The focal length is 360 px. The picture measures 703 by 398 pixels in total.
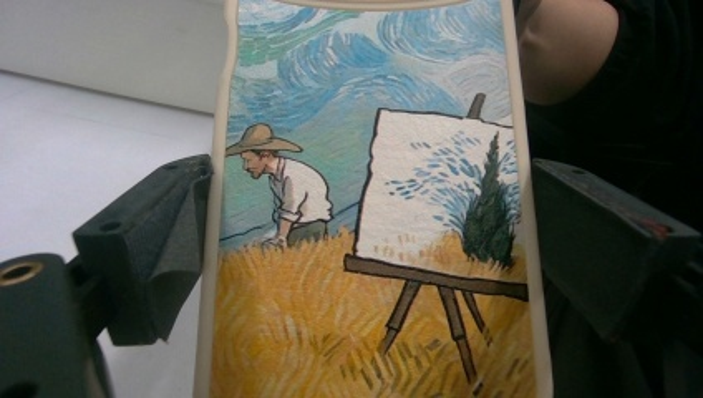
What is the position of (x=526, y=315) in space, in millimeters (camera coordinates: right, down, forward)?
(40, 27, 82)

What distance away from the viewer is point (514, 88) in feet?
0.313

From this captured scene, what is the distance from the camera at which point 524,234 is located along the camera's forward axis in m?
0.086

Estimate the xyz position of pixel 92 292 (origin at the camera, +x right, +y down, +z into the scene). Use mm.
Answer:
(-44, 16, 60)

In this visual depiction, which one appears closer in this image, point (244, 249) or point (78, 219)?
point (244, 249)

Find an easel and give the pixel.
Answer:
[365, 206]

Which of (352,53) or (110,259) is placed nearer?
(110,259)

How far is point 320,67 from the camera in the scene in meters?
0.092

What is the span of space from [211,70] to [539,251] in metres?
0.267

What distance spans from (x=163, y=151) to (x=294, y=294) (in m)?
0.224

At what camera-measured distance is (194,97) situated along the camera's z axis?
29.0cm

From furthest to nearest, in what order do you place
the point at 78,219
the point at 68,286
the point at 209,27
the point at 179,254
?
1. the point at 209,27
2. the point at 78,219
3. the point at 179,254
4. the point at 68,286

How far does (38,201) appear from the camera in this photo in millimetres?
201

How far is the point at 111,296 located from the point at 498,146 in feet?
0.296

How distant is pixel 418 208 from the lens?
0.087 metres

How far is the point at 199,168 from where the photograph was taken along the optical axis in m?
0.086

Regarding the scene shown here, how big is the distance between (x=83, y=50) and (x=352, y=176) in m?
0.293

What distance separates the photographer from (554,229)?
81 millimetres
